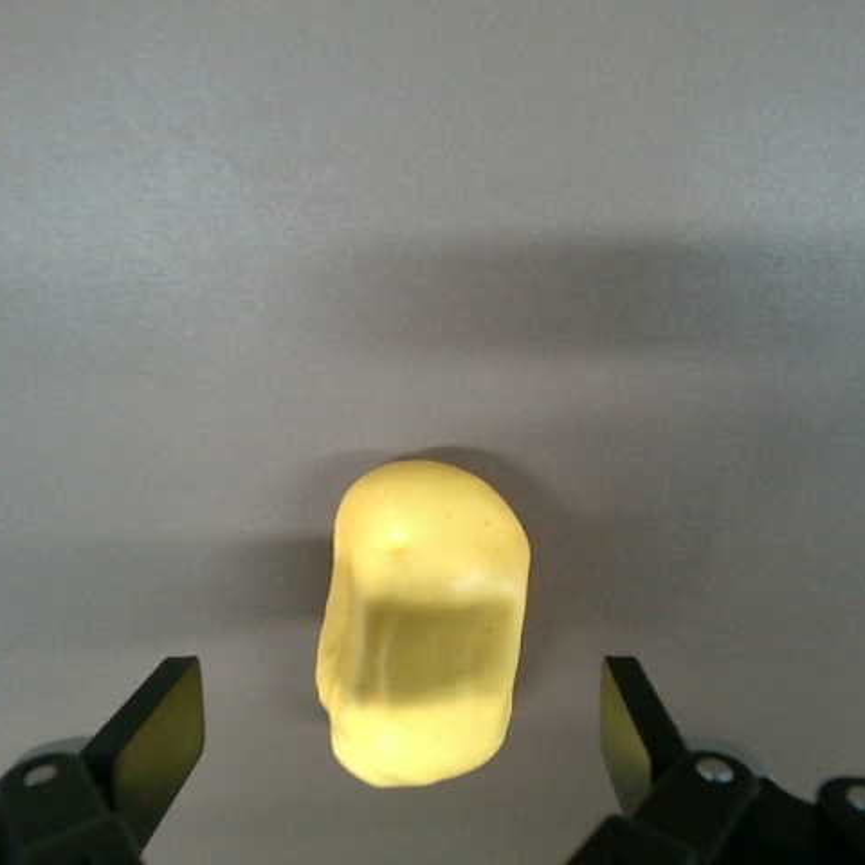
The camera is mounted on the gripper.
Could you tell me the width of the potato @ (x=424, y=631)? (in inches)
2.0 in
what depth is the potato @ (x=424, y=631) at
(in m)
Somewhere near 0.166 m.
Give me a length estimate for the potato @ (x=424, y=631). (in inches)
I make the potato @ (x=424, y=631) about 3.2 in.
